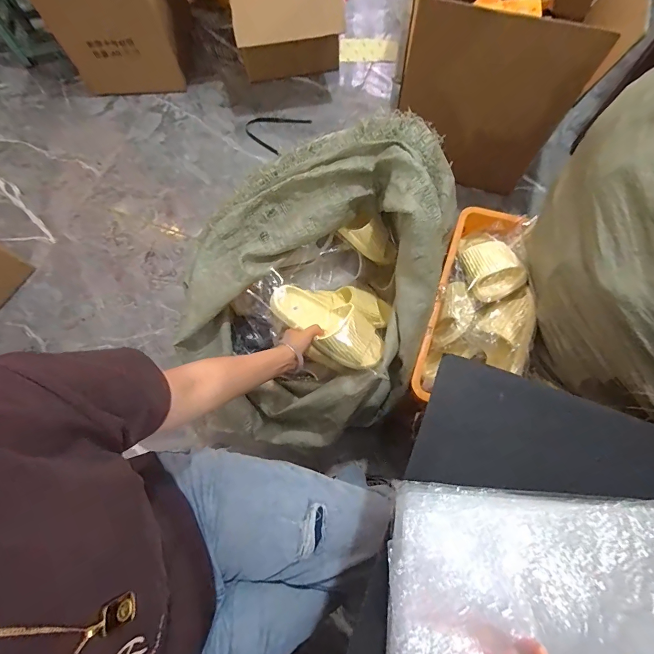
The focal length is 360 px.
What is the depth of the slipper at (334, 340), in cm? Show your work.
Edges: (288, 284), (368, 369)
Real size across the line of sight: about 23.3 cm
Size in the image = sqrt((368 - 288)^2 + (369 - 284)^2) = 117 px
Distance = focal length * real size / size in the image = 360 * 23.3 / 117 = 71.7 cm
